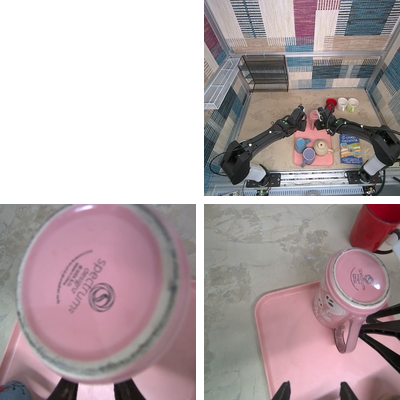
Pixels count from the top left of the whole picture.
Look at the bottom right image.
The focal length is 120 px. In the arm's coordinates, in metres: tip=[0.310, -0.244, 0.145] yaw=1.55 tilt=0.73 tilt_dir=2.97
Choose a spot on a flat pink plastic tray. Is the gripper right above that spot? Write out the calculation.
Flat pink plastic tray: pixel (298, 353)
Going straight down, the gripper lands at: (304, 357)
Error right in the picture ≈ -0.010 m
Error up in the picture ≈ 0.007 m
Picture right, in the arm's axes = (cos(yaw), sin(yaw)) = (cos(1.55), sin(1.55)) = (0.021, 1.000)
Picture up, in the arm's axes = (-sin(yaw), cos(yaw)) = (-1.000, 0.021)
Move = error right * picture right + error up * picture up = -0.010 * (0.021, 1.000) + 0.007 * (-1.000, 0.021) = (-0.007, -0.010) m
Target = tip + move = (0.310, -0.244) + (-0.007, -0.010) = (0.303, -0.254) m
Length of the move = sqrt((-0.007)^2 + (-0.010)^2) = 0.012 m
Lined up (within 0.02 m)? 0.012 < 0.02, so yes
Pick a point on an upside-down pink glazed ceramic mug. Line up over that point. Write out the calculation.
Upside-down pink glazed ceramic mug: pixel (355, 279)
Going straight down, the gripper lands at: (304, 357)
Error right in the picture ≈ 0.051 m
Error up in the picture ≈ 0.092 m
Picture right, in the arm's axes = (cos(yaw), sin(yaw)) = (cos(1.55), sin(1.55)) = (0.021, 1.000)
Picture up, in the arm's axes = (-sin(yaw), cos(yaw)) = (-1.000, 0.021)
Move = error right * picture right + error up * picture up = 0.051 * (0.021, 1.000) + 0.092 * (-1.000, 0.021) = (-0.091, 0.053) m
Target = tip + move = (0.310, -0.244) + (-0.091, 0.053) = (0.219, -0.191) m
Length of the move = sqrt((-0.091)^2 + 0.053^2) = 0.105 m
Lined up before the move (within 0.02 m)? 0.105 >= 0.02, so no
